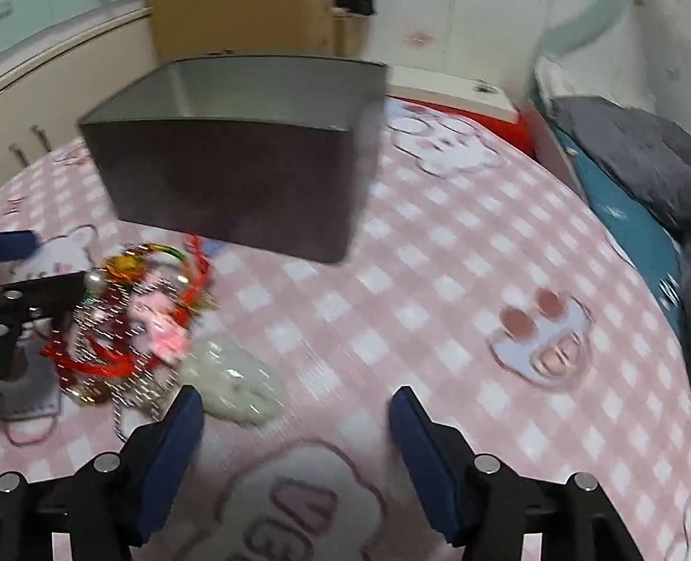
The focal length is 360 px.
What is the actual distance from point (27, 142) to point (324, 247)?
761 mm

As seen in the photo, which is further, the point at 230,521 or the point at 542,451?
the point at 542,451

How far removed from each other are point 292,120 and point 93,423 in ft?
0.449

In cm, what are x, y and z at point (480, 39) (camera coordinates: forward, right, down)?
(117.0, 58.4, -97.8)

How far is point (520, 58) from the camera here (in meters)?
1.176

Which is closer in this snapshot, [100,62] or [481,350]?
[481,350]

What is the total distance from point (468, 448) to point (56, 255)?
0.223 m

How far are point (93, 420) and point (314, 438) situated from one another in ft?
0.286

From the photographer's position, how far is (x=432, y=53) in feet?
4.174

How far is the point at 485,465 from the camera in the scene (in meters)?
0.070

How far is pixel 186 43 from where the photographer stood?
2.481 feet

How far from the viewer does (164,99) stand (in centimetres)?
17.3

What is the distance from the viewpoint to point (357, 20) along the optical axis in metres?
1.215

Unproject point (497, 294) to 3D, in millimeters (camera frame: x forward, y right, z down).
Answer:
(161, 72, 6)

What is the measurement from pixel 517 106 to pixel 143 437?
1.723 metres

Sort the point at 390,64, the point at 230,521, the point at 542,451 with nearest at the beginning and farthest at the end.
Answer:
1. the point at 230,521
2. the point at 542,451
3. the point at 390,64

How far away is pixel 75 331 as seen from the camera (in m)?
0.125

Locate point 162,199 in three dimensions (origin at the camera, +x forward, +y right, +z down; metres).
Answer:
(0.161, -0.089, -0.042)

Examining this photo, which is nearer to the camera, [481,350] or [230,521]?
[230,521]

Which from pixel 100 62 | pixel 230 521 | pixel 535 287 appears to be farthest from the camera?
pixel 100 62

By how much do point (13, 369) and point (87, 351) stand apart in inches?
2.06

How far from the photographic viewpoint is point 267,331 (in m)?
0.141

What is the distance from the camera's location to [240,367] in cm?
12.7
